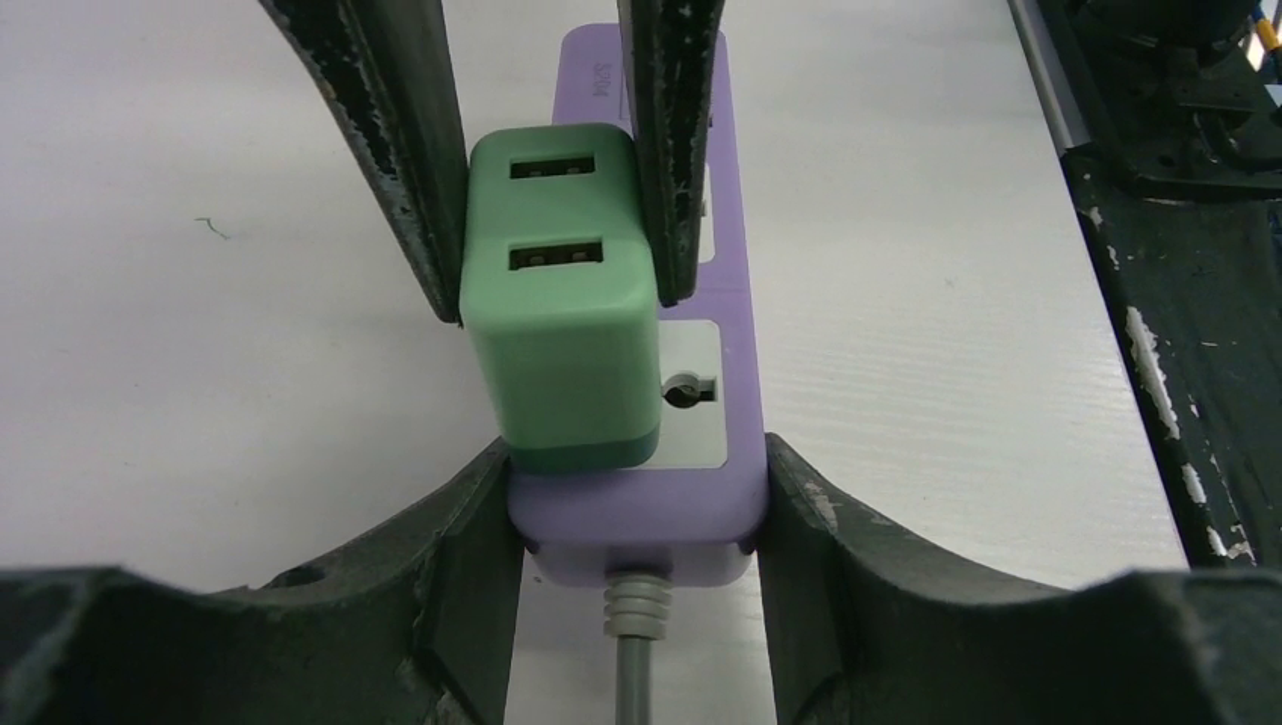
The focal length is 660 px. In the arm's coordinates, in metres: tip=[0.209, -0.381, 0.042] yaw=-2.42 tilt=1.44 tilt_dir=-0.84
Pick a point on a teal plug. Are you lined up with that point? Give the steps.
Teal plug: pixel (558, 295)
Where the gripper would land, going straight down: (642, 446)
Gap right in the image ≈ -0.008 m
Gap up in the image ≈ -0.012 m (measured in the arm's xy plane; from this camera angle, the point appears above the landing spot)
Image right, in the arm's axes = (cos(yaw), sin(yaw)) = (cos(-2.42), sin(-2.42)) = (-0.751, -0.661)
Image up, in the arm's axes = (-sin(yaw), cos(yaw)) = (0.661, -0.751)
Move = gap right × image right + gap up × image up = -0.008 × (-0.751, -0.661) + (-0.012) × (0.661, -0.751) = (-0.002, 0.014) m
Target = tip + move = (0.209, -0.381) + (-0.002, 0.014) = (0.207, -0.367) m
Length of the move = √((-0.002)² + 0.014²) = 0.014 m
Lined up (within 0.02 m)? 0.014 < 0.02, so yes
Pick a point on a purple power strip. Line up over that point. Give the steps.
Purple power strip: pixel (665, 521)
Where the gripper would land, going straight down: (642, 446)
Gap right in the image ≈ 0.005 m
Gap up in the image ≈ -0.027 m
Image right, in the arm's axes = (cos(yaw), sin(yaw)) = (cos(-2.42), sin(-2.42)) = (-0.751, -0.661)
Image up, in the arm's axes = (-sin(yaw), cos(yaw)) = (0.661, -0.751)
Move = gap right × image right + gap up × image up = 0.005 × (-0.751, -0.661) + (-0.027) × (0.661, -0.751) = (-0.022, 0.017) m
Target = tip + move = (0.209, -0.381) + (-0.022, 0.017) = (0.187, -0.364) m
Length of the move = √((-0.022)² + 0.017²) = 0.028 m
Already lined up (within 0.02 m)? 0.028 ≥ 0.02, so no
